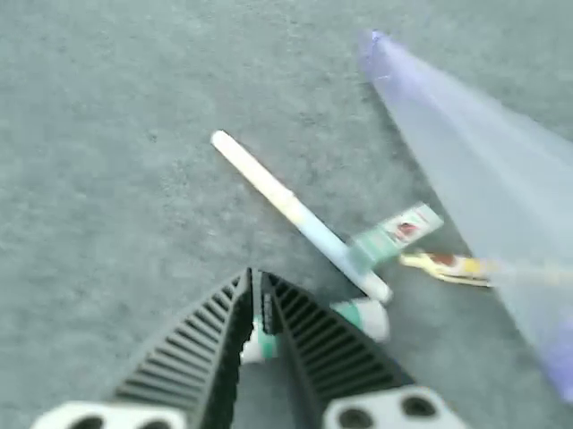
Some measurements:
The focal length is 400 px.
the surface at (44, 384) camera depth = 7.2 inches
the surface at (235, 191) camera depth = 9.6 inches
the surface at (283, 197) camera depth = 9.2 inches
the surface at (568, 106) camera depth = 12.2 inches
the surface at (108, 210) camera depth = 9.1 inches
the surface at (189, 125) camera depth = 10.6 inches
